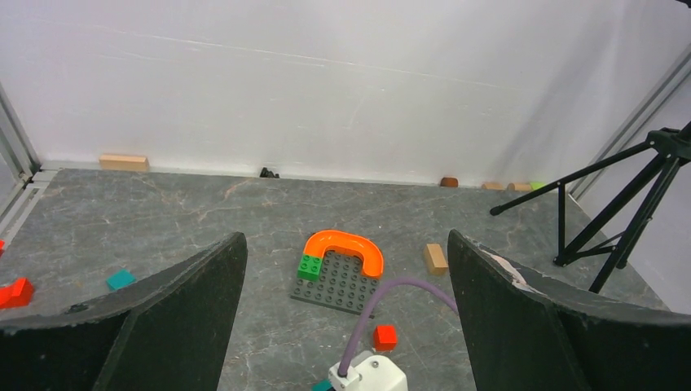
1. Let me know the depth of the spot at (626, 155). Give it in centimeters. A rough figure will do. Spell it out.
Fifty-four centimetres
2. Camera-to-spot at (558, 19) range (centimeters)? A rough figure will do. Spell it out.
Sixty centimetres
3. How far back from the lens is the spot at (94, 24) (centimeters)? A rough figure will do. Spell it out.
Forty-nine centimetres
